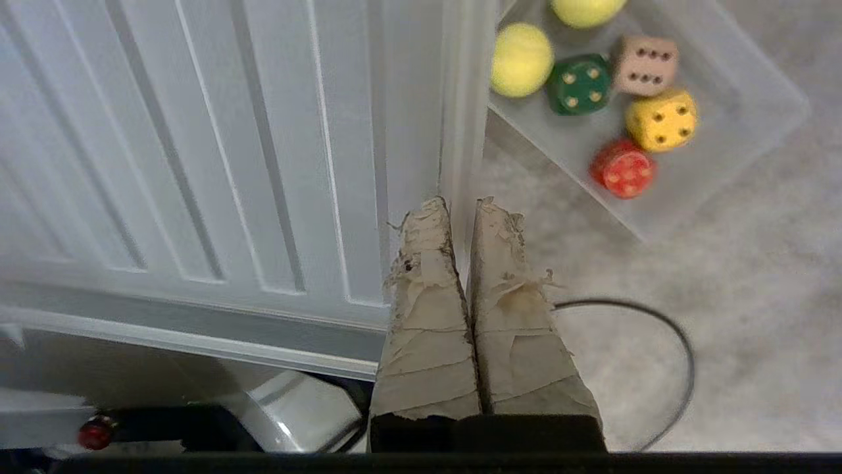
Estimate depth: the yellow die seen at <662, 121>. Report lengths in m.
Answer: approx. 0.396 m
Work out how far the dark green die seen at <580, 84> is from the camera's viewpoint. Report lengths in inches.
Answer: approx. 15.2 in
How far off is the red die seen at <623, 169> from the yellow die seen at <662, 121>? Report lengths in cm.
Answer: approx. 5.5 cm
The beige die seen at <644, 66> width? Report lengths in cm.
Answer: approx. 5.6 cm
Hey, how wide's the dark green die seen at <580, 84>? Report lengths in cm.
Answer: approx. 5.8 cm
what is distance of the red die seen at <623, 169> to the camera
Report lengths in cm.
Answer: approx. 41.9 cm
